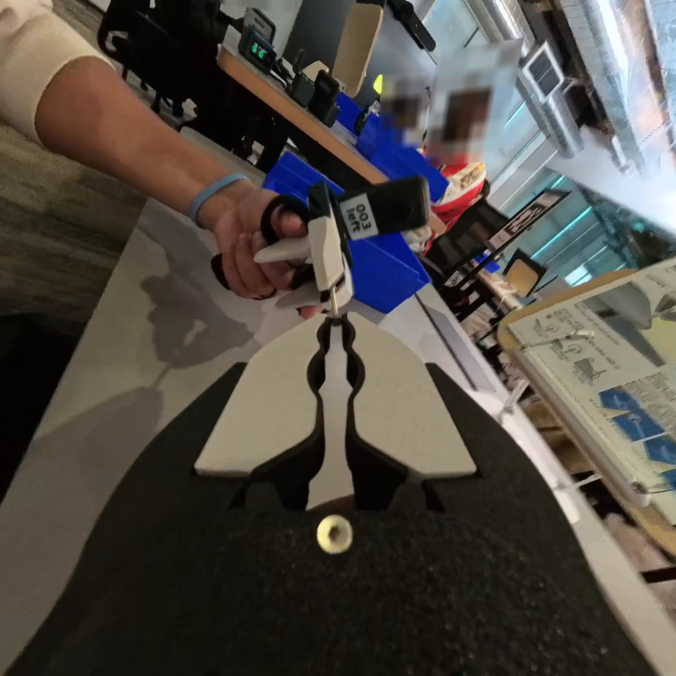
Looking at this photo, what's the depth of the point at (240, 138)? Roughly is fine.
Approx. 91 centimeters.
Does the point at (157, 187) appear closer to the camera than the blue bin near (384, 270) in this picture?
Yep.
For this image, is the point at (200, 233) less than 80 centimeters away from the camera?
Yep.
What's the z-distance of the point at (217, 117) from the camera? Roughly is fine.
Approx. 140 centimeters.
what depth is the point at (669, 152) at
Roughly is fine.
Approx. 379 centimeters.
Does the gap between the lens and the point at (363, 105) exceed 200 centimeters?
Yep.
